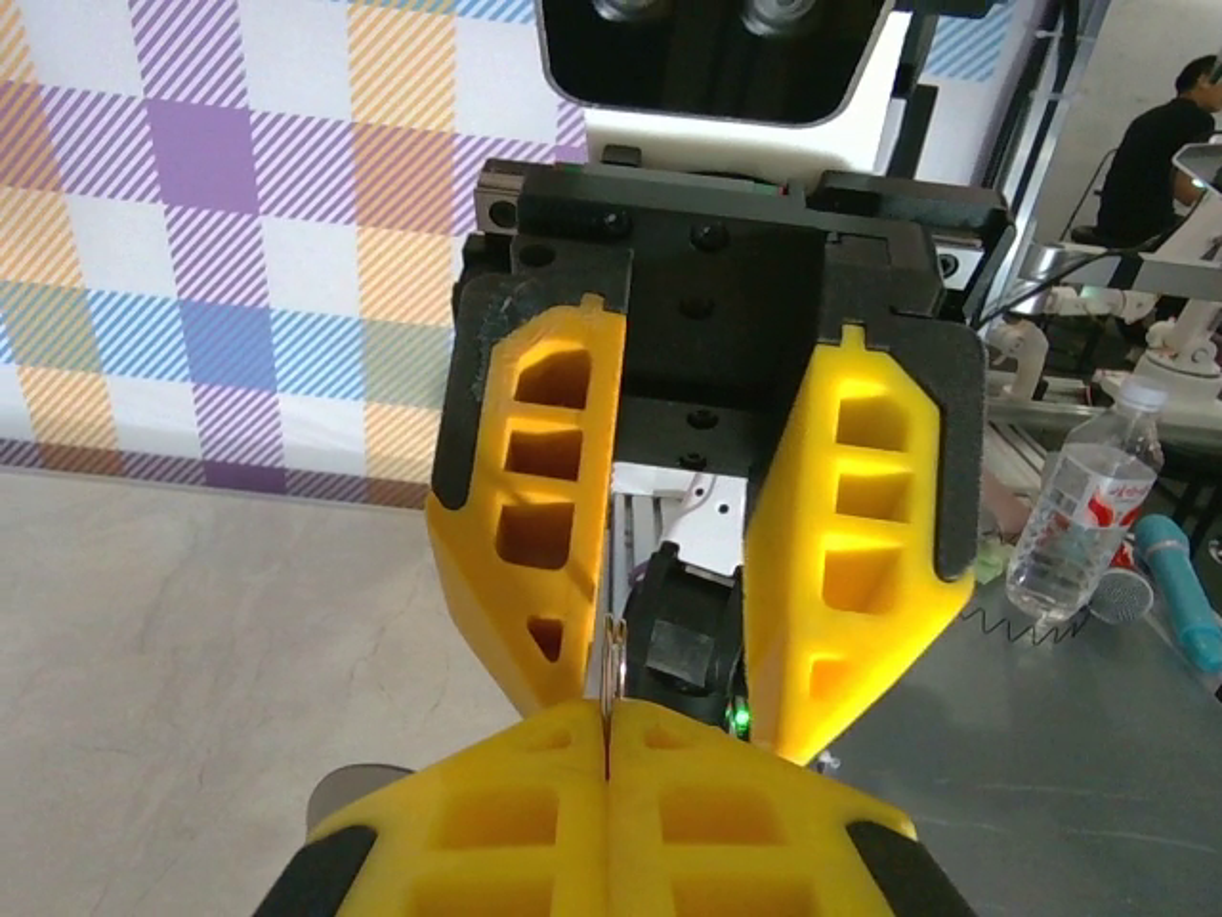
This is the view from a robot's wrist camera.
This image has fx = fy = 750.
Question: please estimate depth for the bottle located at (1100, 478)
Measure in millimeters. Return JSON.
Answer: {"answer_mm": 610}

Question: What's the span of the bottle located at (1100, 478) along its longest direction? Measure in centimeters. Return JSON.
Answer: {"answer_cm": 22.1}

